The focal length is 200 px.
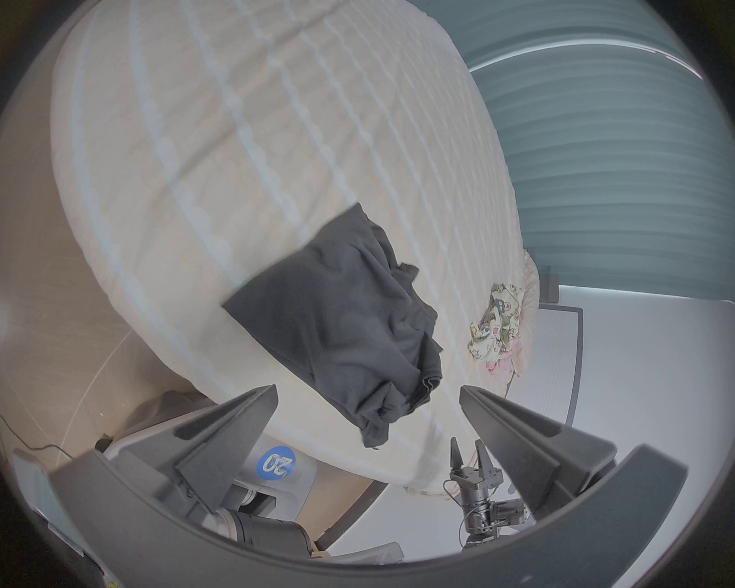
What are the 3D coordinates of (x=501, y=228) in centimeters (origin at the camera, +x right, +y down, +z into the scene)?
(53.8, -26.2, 68.0)

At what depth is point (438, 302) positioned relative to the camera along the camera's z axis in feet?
1.204

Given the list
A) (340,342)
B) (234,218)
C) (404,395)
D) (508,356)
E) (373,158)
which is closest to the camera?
(234,218)

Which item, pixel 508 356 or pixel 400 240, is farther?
pixel 508 356

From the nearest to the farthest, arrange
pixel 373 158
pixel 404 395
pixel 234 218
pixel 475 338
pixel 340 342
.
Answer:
pixel 234 218, pixel 340 342, pixel 373 158, pixel 404 395, pixel 475 338

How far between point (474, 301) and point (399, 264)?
0.334 m

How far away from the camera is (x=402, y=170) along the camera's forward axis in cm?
27.9

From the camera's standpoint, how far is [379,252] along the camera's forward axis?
217 millimetres

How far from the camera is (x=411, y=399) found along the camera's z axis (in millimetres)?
288

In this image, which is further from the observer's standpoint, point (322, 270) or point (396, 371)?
point (396, 371)

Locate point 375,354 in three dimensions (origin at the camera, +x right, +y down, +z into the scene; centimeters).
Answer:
(0.9, 6.9, 22.2)

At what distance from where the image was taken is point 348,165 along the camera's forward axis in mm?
215

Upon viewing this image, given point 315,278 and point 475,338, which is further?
point 475,338

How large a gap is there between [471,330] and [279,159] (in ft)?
1.782

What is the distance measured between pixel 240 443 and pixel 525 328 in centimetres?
120.1

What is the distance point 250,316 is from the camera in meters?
0.148

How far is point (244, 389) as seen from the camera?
15.9 cm

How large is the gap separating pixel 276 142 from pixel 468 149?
56.1cm

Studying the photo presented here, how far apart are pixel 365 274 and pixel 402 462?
41.8 centimetres

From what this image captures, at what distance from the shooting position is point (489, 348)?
541 millimetres

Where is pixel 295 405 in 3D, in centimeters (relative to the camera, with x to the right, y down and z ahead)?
(-7.9, 12.2, 19.3)

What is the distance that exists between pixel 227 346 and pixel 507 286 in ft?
2.484

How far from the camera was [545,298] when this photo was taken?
127.6 cm
